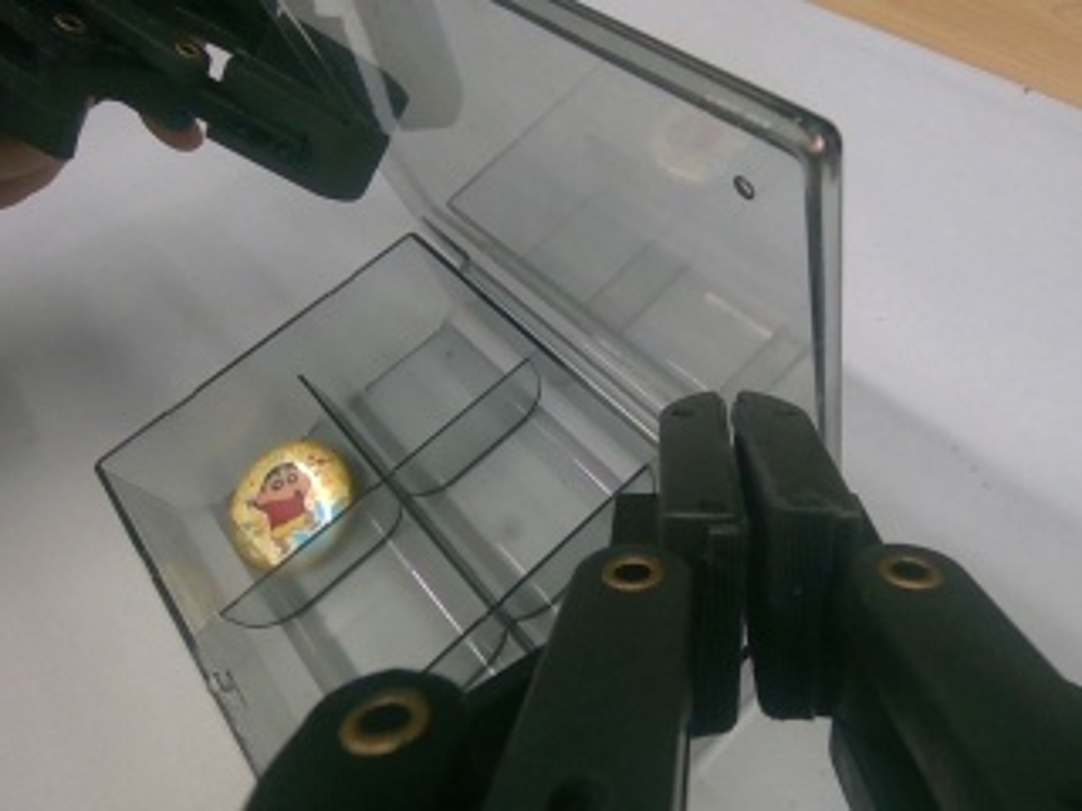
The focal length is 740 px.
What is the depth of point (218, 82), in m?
0.181
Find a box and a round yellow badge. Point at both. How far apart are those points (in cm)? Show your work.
Box: pixel (458, 349), depth ≈ 28.2 cm
Round yellow badge: pixel (292, 495), depth ≈ 24.4 cm
Difference across the image ≈ 6.9 cm
Depth difference = 28.2 − 24.4 = 3.8 cm
Straight-line distance = √(difference across the image² + depth difference²) = √(6.9² + 3.8²) = 7.9 cm
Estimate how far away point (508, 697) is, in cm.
6.2
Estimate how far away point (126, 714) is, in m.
0.228
